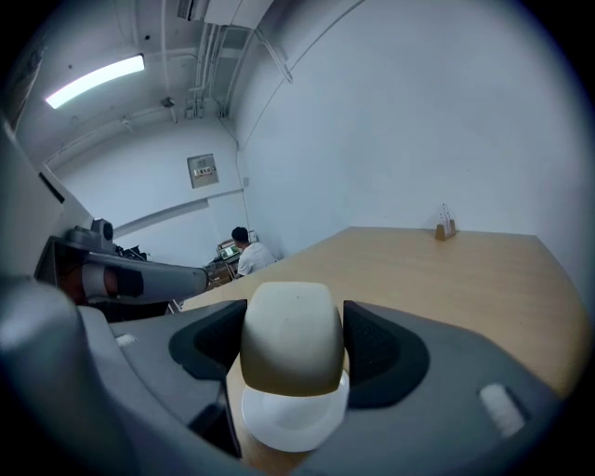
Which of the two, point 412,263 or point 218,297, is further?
point 218,297

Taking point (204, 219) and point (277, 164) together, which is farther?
point (204, 219)

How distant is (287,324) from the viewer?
0.216ft

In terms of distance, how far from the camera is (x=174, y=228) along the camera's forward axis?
1746 mm

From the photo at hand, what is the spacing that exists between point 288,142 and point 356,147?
641mm

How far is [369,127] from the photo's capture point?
555 mm

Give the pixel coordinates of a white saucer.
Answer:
(294, 421)

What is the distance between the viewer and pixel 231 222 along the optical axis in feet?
7.180

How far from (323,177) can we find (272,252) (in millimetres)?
1532

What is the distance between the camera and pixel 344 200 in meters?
0.853

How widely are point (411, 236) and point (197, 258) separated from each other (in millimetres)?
2582

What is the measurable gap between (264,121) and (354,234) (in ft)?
4.727

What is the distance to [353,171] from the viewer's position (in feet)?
2.390

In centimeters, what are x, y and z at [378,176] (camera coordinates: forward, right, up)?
(62.5, 41.6, 30.0)

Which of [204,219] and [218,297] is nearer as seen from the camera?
[218,297]

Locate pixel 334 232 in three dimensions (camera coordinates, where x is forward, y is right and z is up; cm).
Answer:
(102.6, 27.9, 1.7)

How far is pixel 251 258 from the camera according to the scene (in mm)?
1377

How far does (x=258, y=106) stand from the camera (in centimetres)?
118.7
